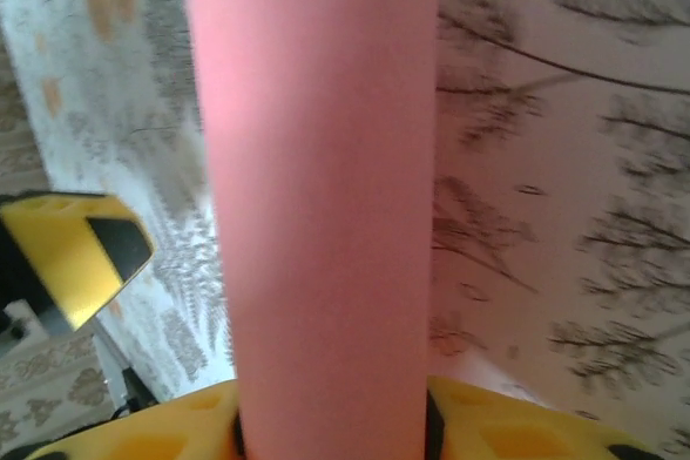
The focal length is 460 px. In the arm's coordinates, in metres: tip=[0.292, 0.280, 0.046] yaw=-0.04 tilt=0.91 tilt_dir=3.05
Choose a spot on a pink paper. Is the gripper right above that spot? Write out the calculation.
Pink paper: at (315, 32)
Spot straight below the gripper: (437, 335)
Offset right in the image ≈ 0.011 m (measured parallel to the ground, though from here the point appears left of the landing spot)
Offset up in the image ≈ 0.069 m
Image right, in the arm's axes = (cos(yaw), sin(yaw)) = (cos(-0.04), sin(-0.04)) = (0.999, -0.040)
Image up, in the arm's axes = (-sin(yaw), cos(yaw)) = (0.040, 0.999)
Move = offset right · image right + offset up · image up = 0.011 · (0.999, -0.040) + 0.069 · (0.040, 0.999) = (0.014, 0.068) m
Goal = tip + move = (0.292, 0.280) + (0.014, 0.068) = (0.306, 0.348) m
Length of the move = √(0.014² + 0.068²) = 0.069 m
Lined up (within 0.02 m)? 0.069 ≥ 0.02, so no
